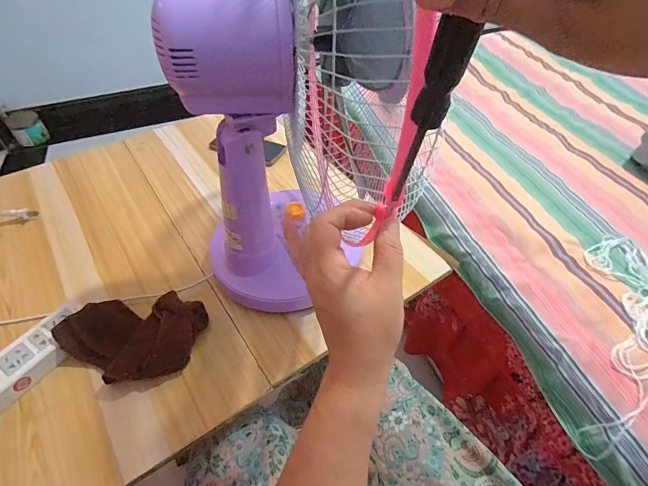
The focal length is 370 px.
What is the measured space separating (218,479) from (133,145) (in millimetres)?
703

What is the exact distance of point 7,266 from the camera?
0.604 meters

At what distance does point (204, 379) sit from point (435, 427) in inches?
12.39

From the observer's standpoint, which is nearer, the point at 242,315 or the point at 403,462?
the point at 403,462

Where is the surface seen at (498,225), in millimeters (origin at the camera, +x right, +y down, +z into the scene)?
(344, -34, 734)

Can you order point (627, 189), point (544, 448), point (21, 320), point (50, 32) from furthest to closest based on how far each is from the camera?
point (50, 32), point (627, 189), point (544, 448), point (21, 320)

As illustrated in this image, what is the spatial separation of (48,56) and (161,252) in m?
1.806

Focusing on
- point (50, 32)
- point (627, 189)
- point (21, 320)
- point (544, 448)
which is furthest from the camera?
point (50, 32)

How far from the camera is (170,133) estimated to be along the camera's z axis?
0.876 m

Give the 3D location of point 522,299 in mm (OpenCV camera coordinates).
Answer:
(337, 96, 633)

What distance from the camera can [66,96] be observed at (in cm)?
189.3

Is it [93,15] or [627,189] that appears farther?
[93,15]

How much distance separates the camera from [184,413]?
46.1 cm

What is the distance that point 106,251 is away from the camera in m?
0.634

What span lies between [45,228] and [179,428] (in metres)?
0.462

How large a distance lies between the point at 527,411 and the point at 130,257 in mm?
744

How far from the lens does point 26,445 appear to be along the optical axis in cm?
43.4

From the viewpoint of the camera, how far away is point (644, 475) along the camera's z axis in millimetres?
477

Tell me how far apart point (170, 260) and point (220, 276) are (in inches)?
4.95

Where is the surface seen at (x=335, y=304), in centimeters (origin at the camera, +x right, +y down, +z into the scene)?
(0.8, 4.2, 25.7)

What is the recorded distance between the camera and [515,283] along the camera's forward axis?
0.652 m

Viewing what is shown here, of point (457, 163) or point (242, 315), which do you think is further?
point (457, 163)

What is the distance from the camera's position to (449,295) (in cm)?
80.1
